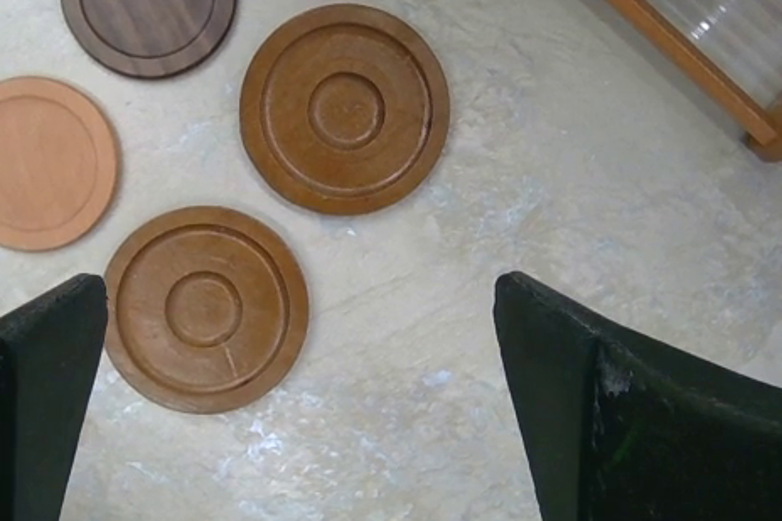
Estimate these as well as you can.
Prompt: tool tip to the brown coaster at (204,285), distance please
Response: Distance is 20.7 cm.

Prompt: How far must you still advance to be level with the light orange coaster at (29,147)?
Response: Something like 16.0 cm.

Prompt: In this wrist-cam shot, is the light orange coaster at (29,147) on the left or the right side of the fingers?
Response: Left, I think.

